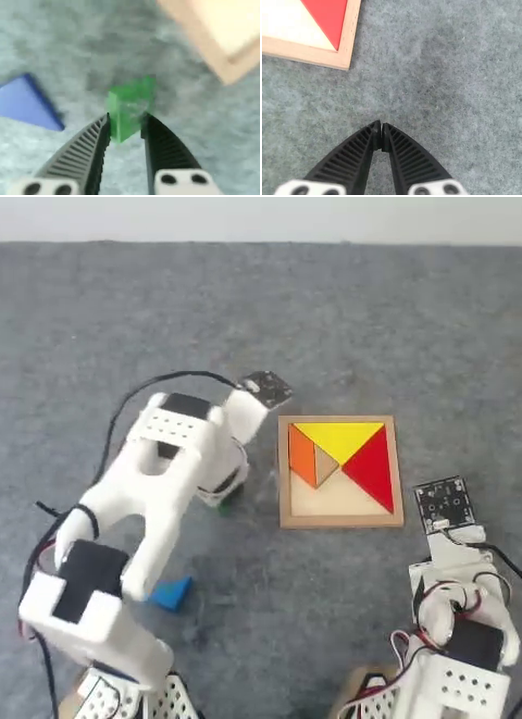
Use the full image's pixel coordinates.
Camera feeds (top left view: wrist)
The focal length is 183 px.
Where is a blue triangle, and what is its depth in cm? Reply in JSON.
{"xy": [25, 101], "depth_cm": 11.8}
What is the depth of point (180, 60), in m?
0.12
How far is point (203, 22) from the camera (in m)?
0.11
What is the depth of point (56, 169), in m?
0.08
